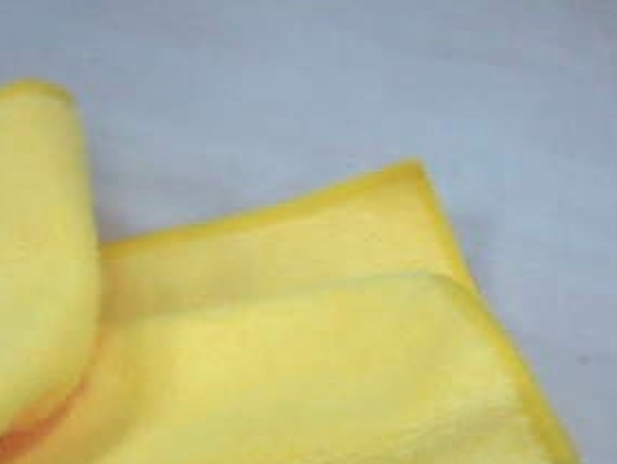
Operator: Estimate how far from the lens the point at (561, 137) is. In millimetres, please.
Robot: 329 millimetres
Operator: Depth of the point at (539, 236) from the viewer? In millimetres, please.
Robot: 293 millimetres
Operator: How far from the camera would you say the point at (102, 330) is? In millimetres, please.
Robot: 234 millimetres
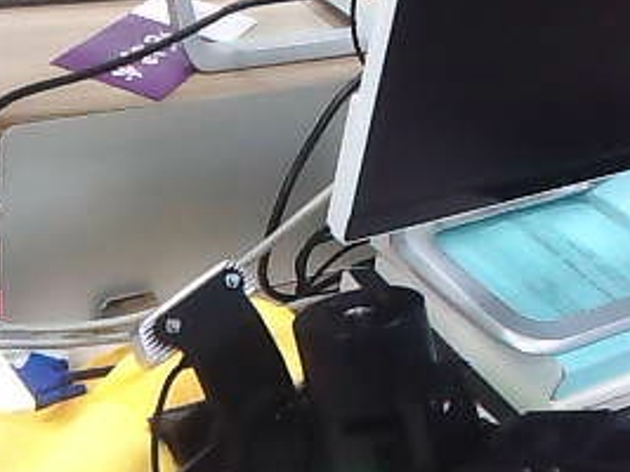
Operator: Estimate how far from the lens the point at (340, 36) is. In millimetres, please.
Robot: 840 millimetres
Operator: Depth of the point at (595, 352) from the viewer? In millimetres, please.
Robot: 645 millimetres
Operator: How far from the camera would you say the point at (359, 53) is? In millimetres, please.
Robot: 830 millimetres
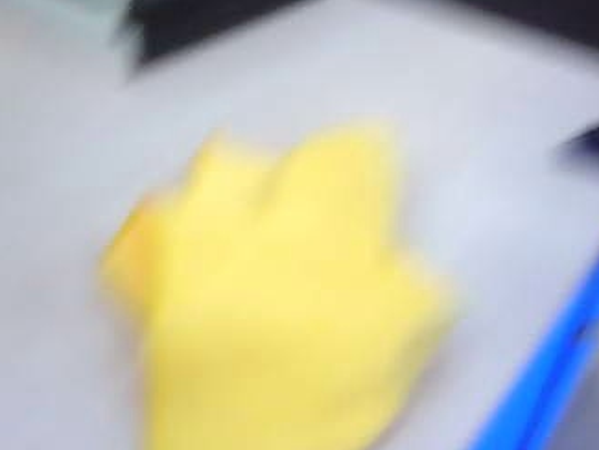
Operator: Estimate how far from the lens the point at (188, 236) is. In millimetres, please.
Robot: 398 millimetres
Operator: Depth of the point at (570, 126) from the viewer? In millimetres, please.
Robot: 637 millimetres
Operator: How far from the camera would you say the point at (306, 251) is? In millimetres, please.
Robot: 404 millimetres
